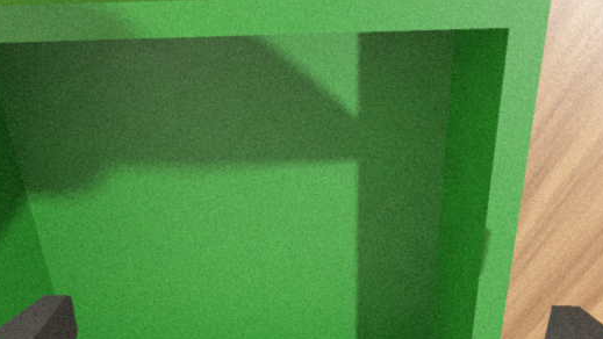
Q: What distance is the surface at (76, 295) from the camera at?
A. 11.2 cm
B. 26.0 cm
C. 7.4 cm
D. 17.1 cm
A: D.
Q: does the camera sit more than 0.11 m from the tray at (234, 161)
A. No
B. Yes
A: B.
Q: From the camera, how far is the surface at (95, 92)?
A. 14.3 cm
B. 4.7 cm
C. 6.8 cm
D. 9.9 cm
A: A.
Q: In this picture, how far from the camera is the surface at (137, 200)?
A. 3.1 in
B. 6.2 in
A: B.
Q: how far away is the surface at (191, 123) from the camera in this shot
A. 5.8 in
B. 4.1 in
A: A.
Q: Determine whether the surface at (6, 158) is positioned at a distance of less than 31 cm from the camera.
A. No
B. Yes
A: B.
